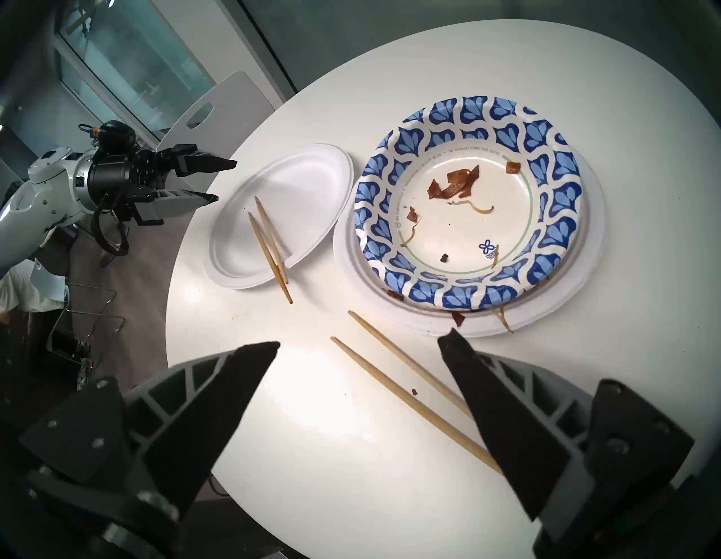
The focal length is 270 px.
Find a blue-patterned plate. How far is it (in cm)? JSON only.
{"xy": [459, 132], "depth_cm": 23.8}
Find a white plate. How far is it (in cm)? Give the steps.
Position in the image: (304, 189)
Opposite edges: (206, 270), (351, 161)
Size in the image = sqrt((351 - 206)**2 + (270 - 161)**2) = 181 px
Real size ~ 25.3 cm
Depth = focal length * real size / size in the image = 270 * 25.3 / 181 = 37.7 cm
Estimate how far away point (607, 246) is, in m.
0.199
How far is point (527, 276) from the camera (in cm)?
17.5
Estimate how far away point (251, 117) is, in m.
0.994
